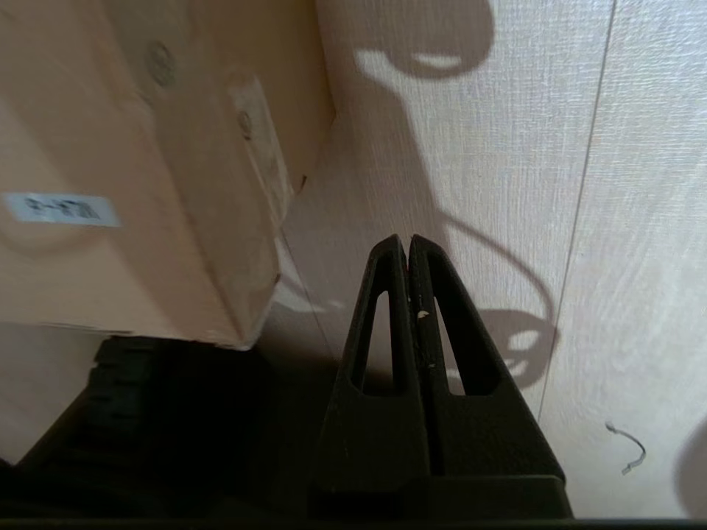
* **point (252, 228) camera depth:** 17.6 cm
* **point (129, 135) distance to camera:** 12.6 cm
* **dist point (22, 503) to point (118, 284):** 25.6 cm
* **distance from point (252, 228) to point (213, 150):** 3.4 cm
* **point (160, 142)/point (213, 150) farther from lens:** Point (213, 150)
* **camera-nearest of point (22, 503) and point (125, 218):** Point (125, 218)
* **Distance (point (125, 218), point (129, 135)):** 2.9 cm
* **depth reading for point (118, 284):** 16.4 cm
